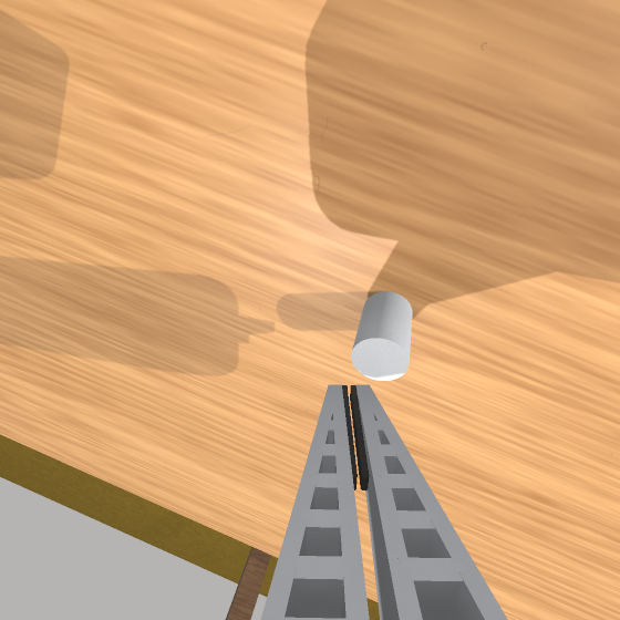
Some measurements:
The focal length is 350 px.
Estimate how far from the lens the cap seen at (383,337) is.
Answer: Around 10.7 centimeters.
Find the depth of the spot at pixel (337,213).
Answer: Around 11.7 centimeters.
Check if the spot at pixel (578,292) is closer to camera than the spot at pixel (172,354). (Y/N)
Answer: Y.
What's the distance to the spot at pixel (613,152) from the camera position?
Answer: Around 8.8 centimeters.
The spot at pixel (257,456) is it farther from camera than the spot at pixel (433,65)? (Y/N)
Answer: Y.
